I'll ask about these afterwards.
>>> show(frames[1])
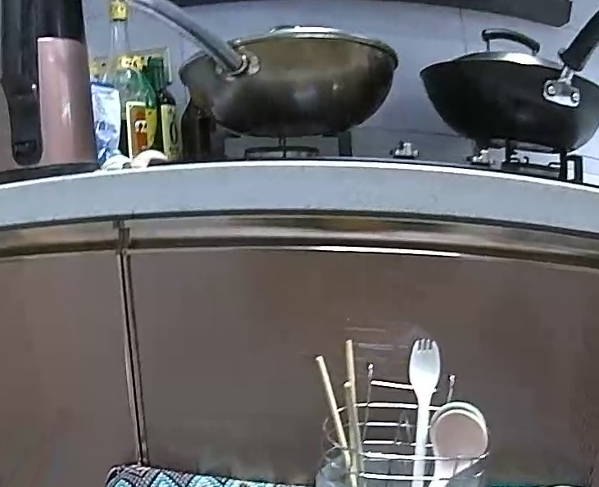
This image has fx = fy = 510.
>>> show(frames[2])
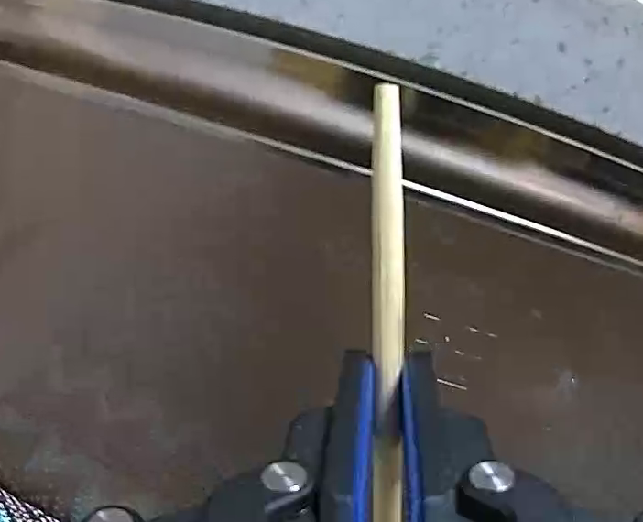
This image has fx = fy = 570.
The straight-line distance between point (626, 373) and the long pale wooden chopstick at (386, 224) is 13.2cm.
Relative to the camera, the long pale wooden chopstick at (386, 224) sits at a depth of 11.9cm.
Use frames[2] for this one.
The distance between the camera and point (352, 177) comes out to 17.3cm.
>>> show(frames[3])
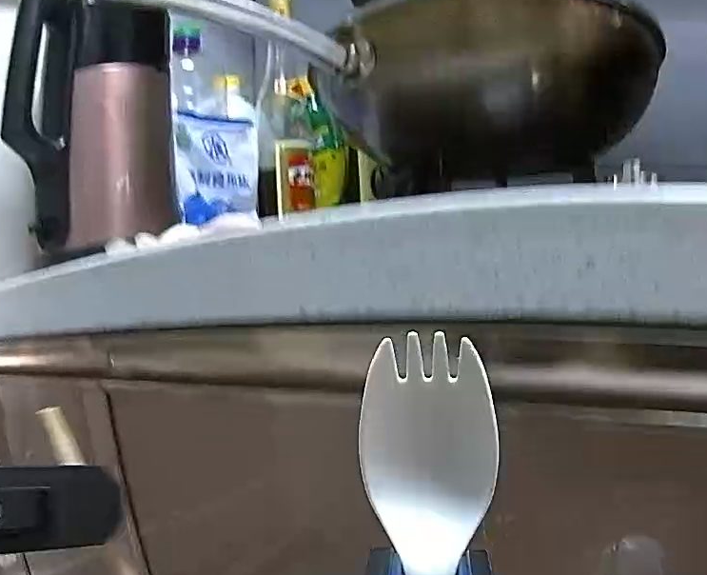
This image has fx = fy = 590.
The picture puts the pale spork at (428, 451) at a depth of 11.2cm.
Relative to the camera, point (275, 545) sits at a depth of 29.4cm.
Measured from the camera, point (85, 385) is 37.7cm away.
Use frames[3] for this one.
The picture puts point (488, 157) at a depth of 49.3cm.
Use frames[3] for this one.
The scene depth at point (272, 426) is 28.3cm.
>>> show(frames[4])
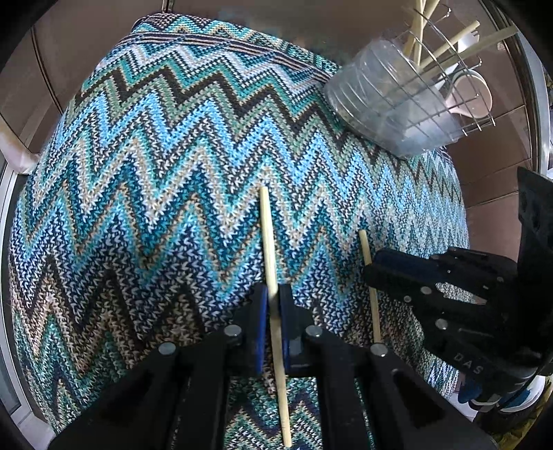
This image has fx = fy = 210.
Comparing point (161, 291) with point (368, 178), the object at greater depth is point (368, 178).
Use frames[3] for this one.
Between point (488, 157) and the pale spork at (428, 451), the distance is 42.1cm.
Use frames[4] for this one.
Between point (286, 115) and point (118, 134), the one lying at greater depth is point (286, 115).
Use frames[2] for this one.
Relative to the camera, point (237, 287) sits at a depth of 19.8cm.
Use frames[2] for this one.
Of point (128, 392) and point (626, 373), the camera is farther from point (128, 392).
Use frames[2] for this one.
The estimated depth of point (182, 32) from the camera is 16.3cm.
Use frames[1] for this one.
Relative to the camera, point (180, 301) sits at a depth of 48.8cm.
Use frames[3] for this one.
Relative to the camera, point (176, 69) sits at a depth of 57.7cm.
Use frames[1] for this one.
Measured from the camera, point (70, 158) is 54.8cm away.
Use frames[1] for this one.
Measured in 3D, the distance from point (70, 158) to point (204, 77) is 21.9cm.
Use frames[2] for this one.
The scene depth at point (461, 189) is 16.8cm.
